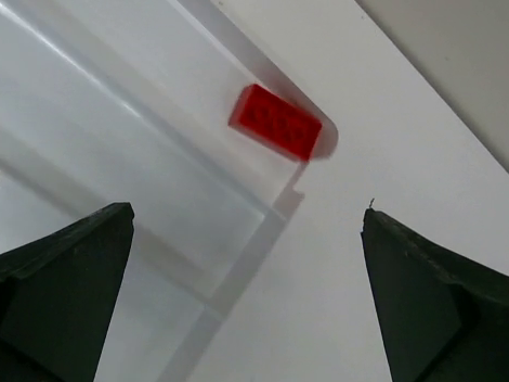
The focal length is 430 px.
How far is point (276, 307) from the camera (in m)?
0.339
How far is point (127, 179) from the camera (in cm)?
28.5
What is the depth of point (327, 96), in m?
0.357
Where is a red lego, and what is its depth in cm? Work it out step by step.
Position in the image: (263, 116)
Opposite edges: (238, 102), (315, 144)
Apparent size = sqrt((315 - 238)**2 + (144 - 102)**2) = 88 px
Real size ~ 6.6 cm
Depth = focal length * real size / apparent size = 430 * 6.6 / 88 = 32.2 cm
